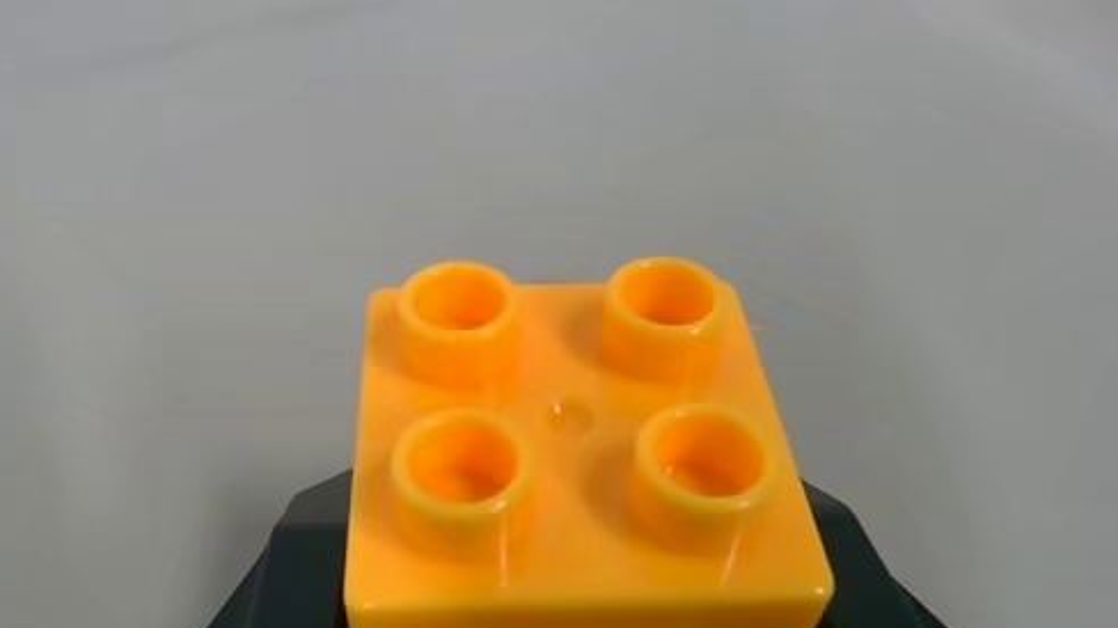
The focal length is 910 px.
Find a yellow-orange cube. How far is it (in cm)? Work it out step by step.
Position in the image: (589, 578)
Endpoints: (349, 540), (814, 529)
Apparent span = √((814 − 349)² + (540 − 529)²) = 465 px
Real span ≈ 3.3 cm
Depth = focal length × real span ÷ apparent span = 910 × 3.3 ÷ 465 = 6.5 cm
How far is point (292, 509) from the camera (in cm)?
8.0
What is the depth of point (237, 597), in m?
0.071
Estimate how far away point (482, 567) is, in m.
0.063
